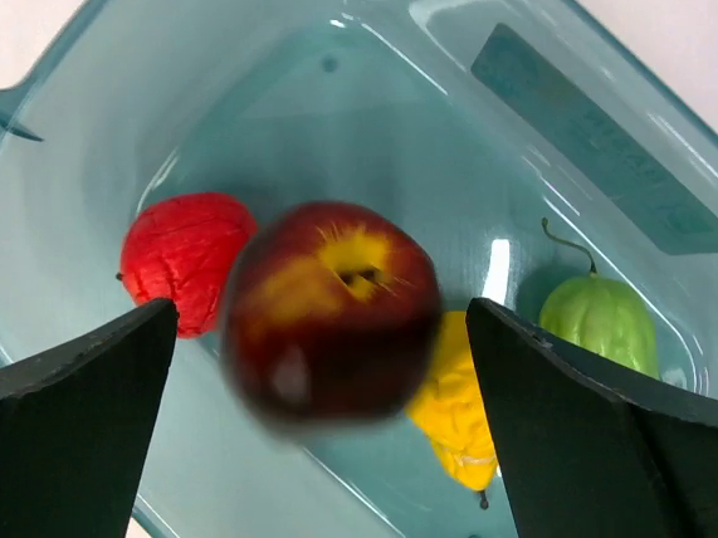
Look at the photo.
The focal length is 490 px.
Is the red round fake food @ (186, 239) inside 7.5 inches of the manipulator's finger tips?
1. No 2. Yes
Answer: 2
